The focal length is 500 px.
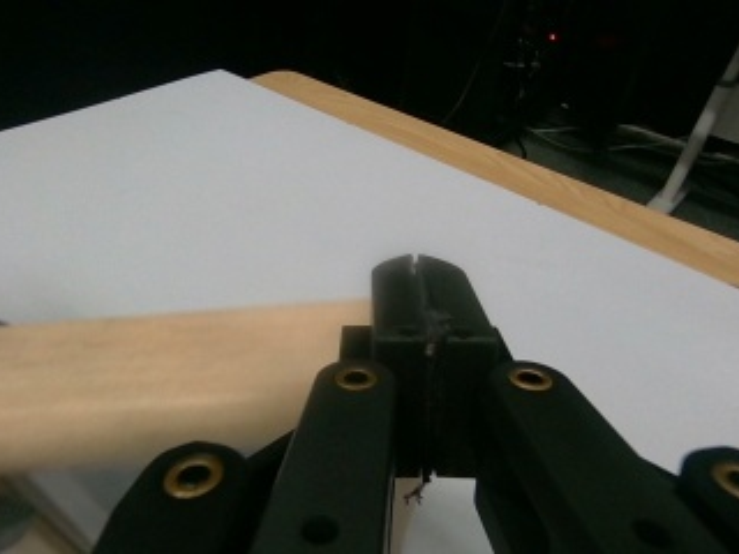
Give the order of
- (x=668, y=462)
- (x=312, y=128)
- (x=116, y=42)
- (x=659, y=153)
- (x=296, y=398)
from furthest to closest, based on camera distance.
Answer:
1. (x=659, y=153)
2. (x=116, y=42)
3. (x=312, y=128)
4. (x=668, y=462)
5. (x=296, y=398)

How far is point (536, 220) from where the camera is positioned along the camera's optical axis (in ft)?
1.23

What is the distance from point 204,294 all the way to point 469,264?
16.8 centimetres

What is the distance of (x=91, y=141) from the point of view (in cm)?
42.9

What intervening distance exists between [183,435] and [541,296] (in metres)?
0.26

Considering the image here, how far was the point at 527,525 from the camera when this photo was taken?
0.06 meters

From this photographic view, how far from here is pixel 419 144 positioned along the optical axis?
19.85 inches

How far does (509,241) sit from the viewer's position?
0.35 metres

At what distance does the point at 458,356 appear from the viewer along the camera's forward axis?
0.08m

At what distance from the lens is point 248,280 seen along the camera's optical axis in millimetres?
307

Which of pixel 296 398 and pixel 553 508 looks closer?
pixel 553 508

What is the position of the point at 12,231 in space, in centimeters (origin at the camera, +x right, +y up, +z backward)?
(-23.8, 3.0, -32.9)

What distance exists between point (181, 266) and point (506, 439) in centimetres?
28.5

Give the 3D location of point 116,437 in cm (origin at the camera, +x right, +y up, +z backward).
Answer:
(-5.1, -3.2, -10.0)

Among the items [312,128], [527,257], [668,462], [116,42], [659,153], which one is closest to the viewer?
[668,462]

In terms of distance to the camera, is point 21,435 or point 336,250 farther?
point 336,250

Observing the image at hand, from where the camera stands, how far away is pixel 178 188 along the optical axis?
0.38 m

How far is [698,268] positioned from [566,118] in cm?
168.2

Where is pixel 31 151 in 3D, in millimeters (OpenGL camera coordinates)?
(-280, 104, -409)

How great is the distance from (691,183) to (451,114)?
854 mm

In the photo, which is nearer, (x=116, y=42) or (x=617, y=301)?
(x=617, y=301)

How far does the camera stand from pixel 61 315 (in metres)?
0.28

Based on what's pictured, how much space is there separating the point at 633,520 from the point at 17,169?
467 millimetres
